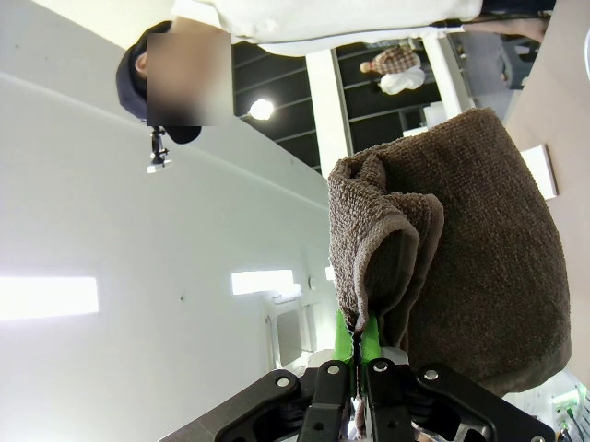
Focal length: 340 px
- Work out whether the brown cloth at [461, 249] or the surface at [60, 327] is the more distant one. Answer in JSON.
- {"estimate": "surface at [60, 327]"}
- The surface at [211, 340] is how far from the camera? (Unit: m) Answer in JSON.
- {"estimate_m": 2.23}
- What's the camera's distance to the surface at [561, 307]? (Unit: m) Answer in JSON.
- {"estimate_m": 0.12}
